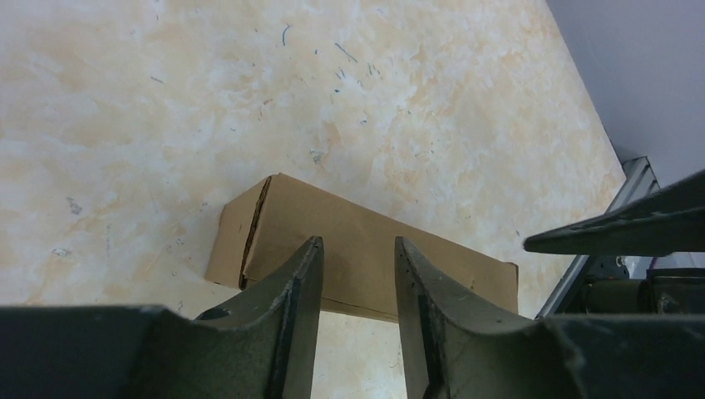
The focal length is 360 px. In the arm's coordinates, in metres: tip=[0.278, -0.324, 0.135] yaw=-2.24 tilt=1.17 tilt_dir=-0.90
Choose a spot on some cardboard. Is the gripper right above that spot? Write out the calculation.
Cardboard: pixel (285, 211)
Where the gripper would land: (337, 250)
Offset right in the image ~ -0.027 m
Offset up in the image ~ 0.016 m
Image right, in the arm's axes = (cos(yaw), sin(yaw)) = (cos(-2.24), sin(-2.24)) = (-0.620, -0.784)
Image up, in the arm's axes = (-sin(yaw), cos(yaw)) = (0.784, -0.620)
Move = offset right * image right + offset up * image up = -0.027 * (-0.620, -0.784) + 0.016 * (0.784, -0.620) = (0.029, 0.011) m
Goal = tip + move = (0.278, -0.324) + (0.029, 0.011) = (0.307, -0.313) m
Distance to move = sqrt(0.029**2 + 0.011**2) = 0.031 m
Lined up (within 0.02 m)? 0.031 >= 0.02, so no
